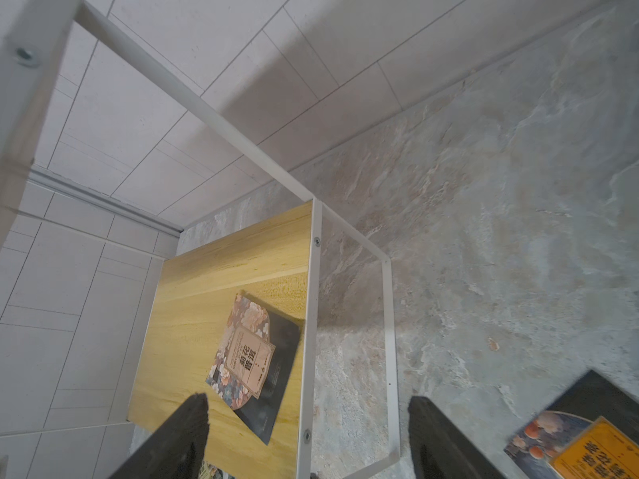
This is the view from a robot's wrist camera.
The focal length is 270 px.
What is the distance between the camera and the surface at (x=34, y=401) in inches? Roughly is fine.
The surface at (x=34, y=401) sits about 21 inches away.
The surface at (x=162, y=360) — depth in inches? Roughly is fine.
Roughly 12 inches.
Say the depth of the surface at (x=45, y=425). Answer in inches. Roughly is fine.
The depth is 22 inches.
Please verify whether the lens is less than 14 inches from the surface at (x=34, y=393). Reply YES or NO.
NO
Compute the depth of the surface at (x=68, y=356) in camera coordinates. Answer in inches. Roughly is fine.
Around 24 inches.
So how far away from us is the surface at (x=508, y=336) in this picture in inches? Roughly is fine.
About 10 inches from the camera.
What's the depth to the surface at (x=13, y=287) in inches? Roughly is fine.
Its depth is about 22 inches.
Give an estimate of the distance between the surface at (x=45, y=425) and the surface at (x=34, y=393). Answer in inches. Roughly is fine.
Roughly 3 inches in a straight line.
